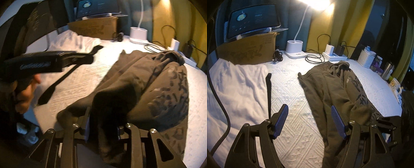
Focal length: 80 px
**Question:** How much is the distance from the surface at (x=162, y=91) to the garment @ (x=106, y=101) (cm)?
**Answer:** 9.9 cm.

**Question:** i need the depth for the garment @ (x=106, y=101)
In cm, please.
**Answer:** 9.5 cm.

**Question:** Using depth, how far is the surface at (x=144, y=86) from the surface at (x=99, y=56) (cm)?
**Answer:** 20.1 cm.

